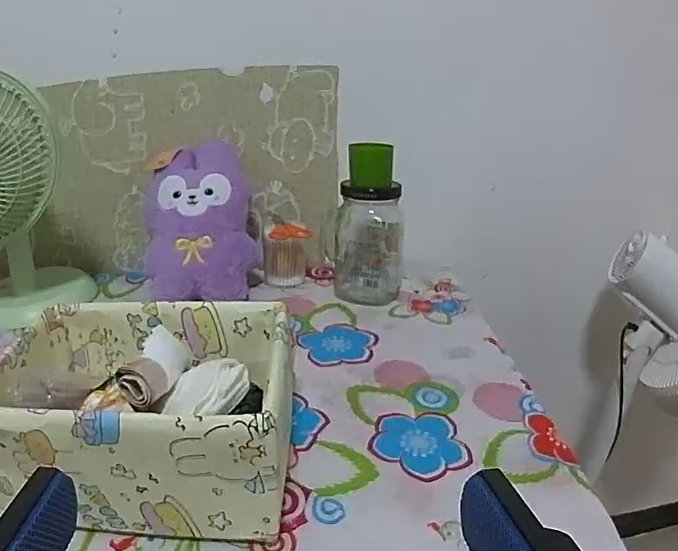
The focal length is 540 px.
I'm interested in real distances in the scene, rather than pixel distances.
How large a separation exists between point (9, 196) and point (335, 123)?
42.8 cm

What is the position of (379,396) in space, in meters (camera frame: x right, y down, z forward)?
(0.036, 0.105, 0.461)

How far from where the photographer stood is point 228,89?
0.68 meters

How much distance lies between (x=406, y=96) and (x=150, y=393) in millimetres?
565

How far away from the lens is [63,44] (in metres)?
0.63

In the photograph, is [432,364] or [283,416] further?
[432,364]

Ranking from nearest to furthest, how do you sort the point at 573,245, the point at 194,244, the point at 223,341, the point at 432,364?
the point at 223,341, the point at 432,364, the point at 194,244, the point at 573,245

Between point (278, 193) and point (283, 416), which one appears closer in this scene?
point (283, 416)

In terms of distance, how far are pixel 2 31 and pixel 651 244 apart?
3.124 feet

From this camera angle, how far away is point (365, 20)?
0.67 meters

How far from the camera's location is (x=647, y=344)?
697 millimetres

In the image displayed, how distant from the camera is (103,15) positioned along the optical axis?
2.039 feet

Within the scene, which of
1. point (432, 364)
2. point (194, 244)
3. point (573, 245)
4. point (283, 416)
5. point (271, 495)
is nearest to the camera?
point (271, 495)

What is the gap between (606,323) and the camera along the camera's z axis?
865 millimetres

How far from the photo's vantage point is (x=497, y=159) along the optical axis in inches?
29.67

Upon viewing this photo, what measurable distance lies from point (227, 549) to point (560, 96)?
2.420 feet

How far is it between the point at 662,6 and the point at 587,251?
446 millimetres

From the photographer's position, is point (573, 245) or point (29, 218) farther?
point (573, 245)

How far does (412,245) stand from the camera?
786mm

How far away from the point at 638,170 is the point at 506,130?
254 millimetres

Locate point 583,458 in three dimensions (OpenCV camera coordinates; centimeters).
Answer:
(51.1, 35.5, 97.2)

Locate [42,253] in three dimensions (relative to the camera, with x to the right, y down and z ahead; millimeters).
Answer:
(-446, -41, 724)

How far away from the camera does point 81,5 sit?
612mm
